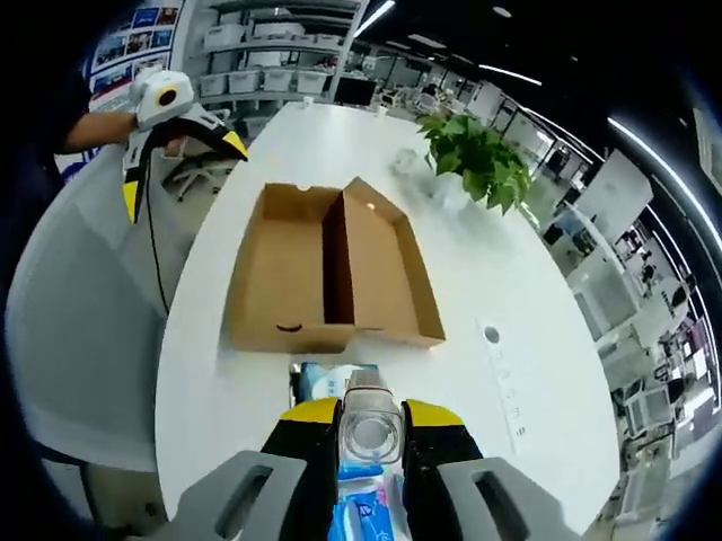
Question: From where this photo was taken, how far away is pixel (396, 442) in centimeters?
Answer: 8.7

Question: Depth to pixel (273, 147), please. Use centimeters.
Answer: 65.9

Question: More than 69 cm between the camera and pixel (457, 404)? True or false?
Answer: false

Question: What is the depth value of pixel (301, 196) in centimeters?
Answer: 42.1

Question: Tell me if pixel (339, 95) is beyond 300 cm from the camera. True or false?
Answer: false

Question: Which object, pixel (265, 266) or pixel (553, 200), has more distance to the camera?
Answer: pixel (553, 200)

